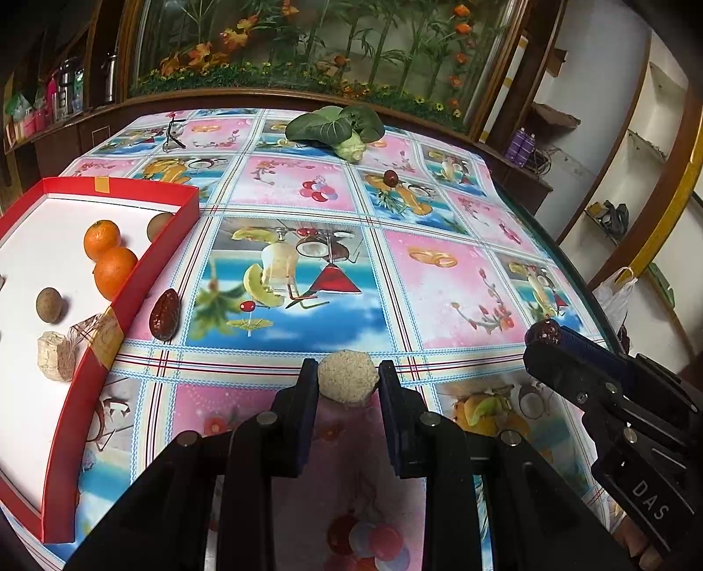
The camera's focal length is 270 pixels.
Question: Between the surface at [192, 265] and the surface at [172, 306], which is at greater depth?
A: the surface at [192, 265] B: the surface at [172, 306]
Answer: A

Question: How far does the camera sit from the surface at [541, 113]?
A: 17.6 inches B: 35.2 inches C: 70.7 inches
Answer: B

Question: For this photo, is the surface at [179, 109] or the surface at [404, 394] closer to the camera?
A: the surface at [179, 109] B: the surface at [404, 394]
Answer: B

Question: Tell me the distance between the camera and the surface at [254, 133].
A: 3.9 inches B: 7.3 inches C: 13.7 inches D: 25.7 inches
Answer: C

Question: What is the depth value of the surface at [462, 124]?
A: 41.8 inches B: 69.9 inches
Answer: A

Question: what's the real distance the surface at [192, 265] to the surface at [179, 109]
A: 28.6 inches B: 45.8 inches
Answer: B

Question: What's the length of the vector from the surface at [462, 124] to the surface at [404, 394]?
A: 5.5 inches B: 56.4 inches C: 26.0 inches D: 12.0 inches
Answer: B

